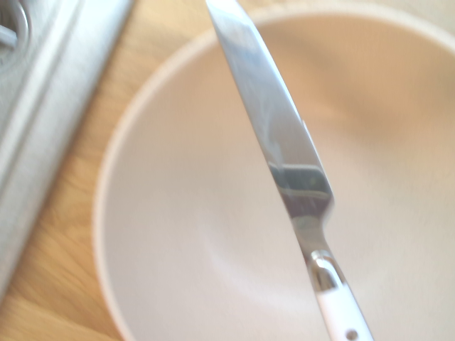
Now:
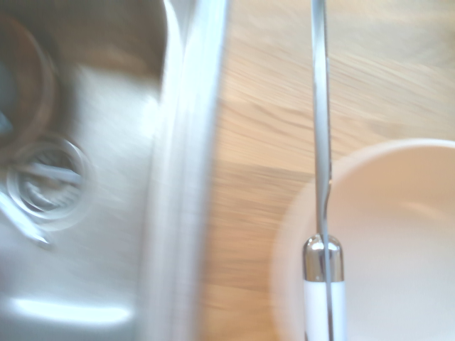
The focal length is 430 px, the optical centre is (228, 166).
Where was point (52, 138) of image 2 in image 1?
out of view
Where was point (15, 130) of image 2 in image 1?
out of view
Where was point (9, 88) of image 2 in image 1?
out of view
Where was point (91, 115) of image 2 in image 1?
out of view
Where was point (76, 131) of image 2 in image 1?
out of view
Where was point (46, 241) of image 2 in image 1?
out of view
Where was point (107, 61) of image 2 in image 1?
out of view
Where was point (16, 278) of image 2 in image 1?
out of view
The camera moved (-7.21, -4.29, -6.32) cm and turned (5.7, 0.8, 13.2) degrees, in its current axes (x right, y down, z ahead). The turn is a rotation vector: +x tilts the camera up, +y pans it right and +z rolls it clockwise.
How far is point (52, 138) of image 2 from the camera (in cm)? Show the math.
Same point in image 1: out of view, so can't triangulate
Depth ≈ 54.7 cm
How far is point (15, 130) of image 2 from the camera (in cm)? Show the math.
Same point in image 1: out of view, so can't triangulate
Depth ≈ 53.5 cm
